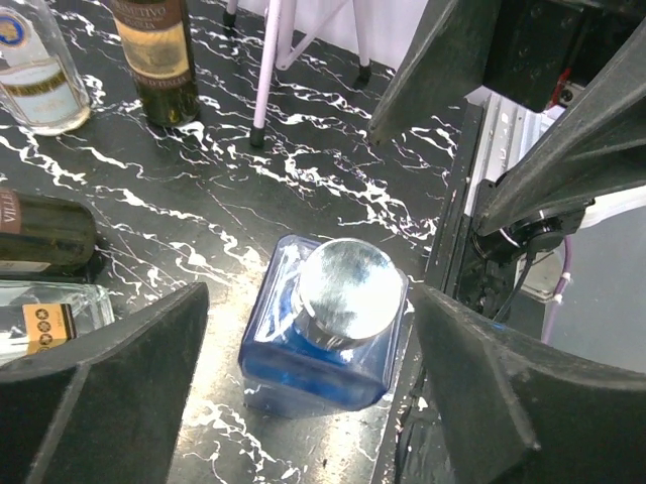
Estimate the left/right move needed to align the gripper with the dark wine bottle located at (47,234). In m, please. 0.238 m to the left
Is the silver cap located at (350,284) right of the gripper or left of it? right
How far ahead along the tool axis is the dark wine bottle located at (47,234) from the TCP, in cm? around 15.0 cm
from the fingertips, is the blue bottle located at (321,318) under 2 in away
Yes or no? yes
